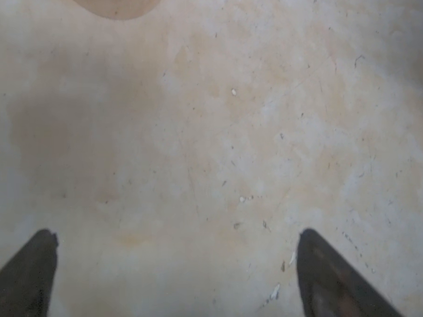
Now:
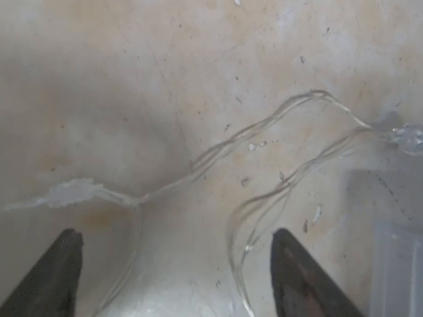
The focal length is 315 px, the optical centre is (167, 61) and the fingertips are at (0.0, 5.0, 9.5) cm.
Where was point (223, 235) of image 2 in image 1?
[219, 264]
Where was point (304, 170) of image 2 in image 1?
[282, 221]
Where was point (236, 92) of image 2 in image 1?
[231, 157]
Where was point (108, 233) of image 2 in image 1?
[137, 251]
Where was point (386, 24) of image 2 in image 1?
[350, 111]
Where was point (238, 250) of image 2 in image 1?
[229, 278]
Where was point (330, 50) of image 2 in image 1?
[304, 130]
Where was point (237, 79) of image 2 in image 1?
[233, 148]
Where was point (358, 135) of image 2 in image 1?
[327, 197]
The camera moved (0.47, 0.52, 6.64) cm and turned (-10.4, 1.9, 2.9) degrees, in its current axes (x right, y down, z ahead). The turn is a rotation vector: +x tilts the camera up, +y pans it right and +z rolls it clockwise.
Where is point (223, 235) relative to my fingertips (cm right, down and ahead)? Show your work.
In image 1: (219, 264)
Lens distortion: small, but non-square pixels can throw off triangulation
Depth ≈ 13.0 cm
Right of the camera ≈ 2.3 cm
Down from the camera ≈ 6.7 cm
From the fingertips = (right, down, depth) - fingertips = (2.3, 6.7, 13.0) - (0.0, 5.0, 9.5) = (2.3, 1.7, 3.5) cm
Between the fingers? no
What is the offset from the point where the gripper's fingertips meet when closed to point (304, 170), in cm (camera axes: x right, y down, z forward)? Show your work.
In image 1: (282, 221)
Lens distortion: small
Corrected for the turn = (282, 221) rotated by (10.4, -1.9, -2.9) degrees = (269, 148)
Shift in x = 269 - 304 = -35 px
Pixels from centre = 269 - 167 = 102 px
Depth = (focal length · move right - pixels from centre · move ahead) / shift = (315 · 0.47 - 102 · 6.64) / (-35) = (148.05 - 677.28) / (-35) = -529.23 / (-35) = 15.1 cm
Right of the camera ≈ 6.5 cm
Down from the camera ≈ 4.9 cm
From the fingertips = (right, down, depth) - fingertips = (6.5, 4.9, 15.1) - (0.0, 5.0, 9.5) = (6.5, -0.1, 5.6) cm
Between the fingers? no
